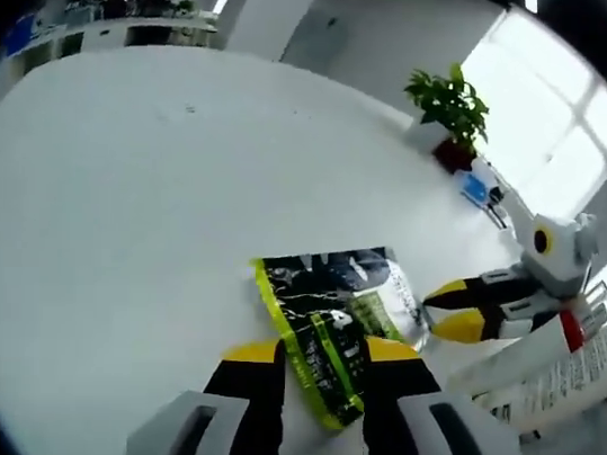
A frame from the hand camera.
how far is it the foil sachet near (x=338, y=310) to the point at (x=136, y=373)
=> Roughly 13.8 cm.
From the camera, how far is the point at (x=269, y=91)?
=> Roughly 44.6 cm.
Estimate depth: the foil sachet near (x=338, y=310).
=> Roughly 16.0 cm.
